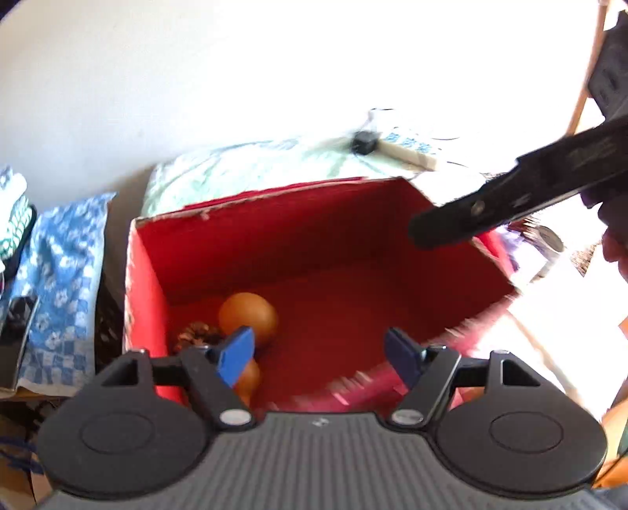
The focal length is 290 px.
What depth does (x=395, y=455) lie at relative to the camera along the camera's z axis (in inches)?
1.87

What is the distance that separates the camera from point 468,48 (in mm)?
548

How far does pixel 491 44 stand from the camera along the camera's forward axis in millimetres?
548

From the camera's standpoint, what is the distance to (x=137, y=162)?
490mm

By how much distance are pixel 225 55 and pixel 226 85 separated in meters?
0.063

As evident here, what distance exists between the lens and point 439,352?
0.313 ft

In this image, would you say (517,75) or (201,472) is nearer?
(201,472)

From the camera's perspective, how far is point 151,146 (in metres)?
0.481

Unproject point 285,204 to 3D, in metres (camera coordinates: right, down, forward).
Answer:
(-0.035, -0.052, 0.263)

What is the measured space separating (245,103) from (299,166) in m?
0.179

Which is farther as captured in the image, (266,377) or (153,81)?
(153,81)

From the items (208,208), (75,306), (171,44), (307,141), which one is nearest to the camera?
(208,208)

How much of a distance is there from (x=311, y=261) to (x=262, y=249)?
0.063 m

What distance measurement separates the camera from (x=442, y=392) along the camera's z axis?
0.229ft

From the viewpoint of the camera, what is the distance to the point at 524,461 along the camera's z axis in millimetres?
39

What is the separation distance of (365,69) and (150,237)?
0.565m

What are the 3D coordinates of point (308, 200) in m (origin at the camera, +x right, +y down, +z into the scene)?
(-0.014, -0.057, 0.270)

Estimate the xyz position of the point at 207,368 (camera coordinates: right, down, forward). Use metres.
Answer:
(-0.036, 0.034, 0.082)

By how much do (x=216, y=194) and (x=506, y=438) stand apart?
1.530 ft

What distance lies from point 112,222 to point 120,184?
0.102 metres

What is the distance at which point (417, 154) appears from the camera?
0.587 m

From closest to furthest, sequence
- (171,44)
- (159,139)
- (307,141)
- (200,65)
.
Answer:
(171,44), (200,65), (159,139), (307,141)

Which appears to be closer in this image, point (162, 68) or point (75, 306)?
point (75, 306)
